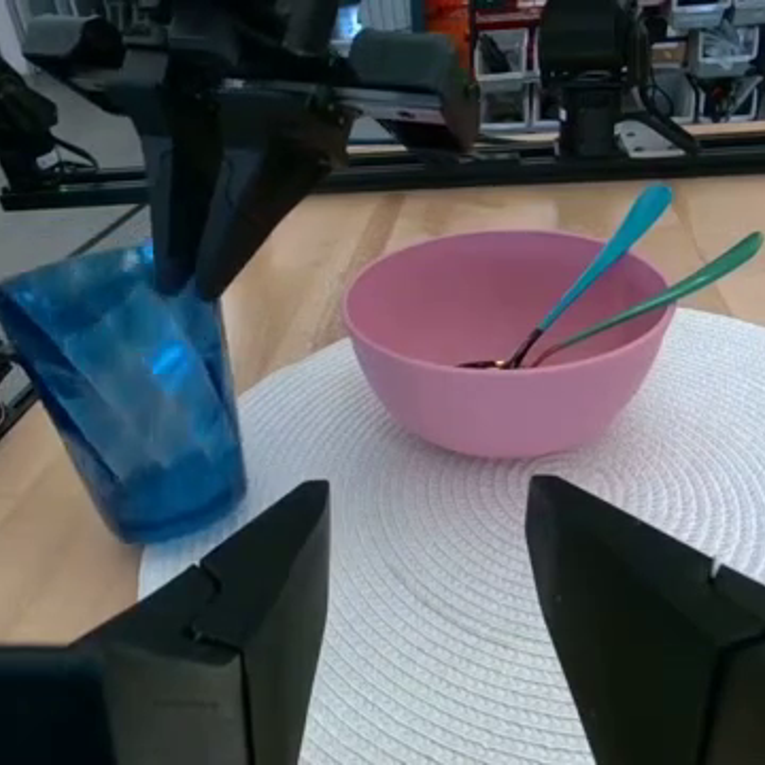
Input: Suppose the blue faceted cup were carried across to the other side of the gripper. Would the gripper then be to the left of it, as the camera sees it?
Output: Yes
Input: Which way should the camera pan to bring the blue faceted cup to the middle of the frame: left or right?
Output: Left
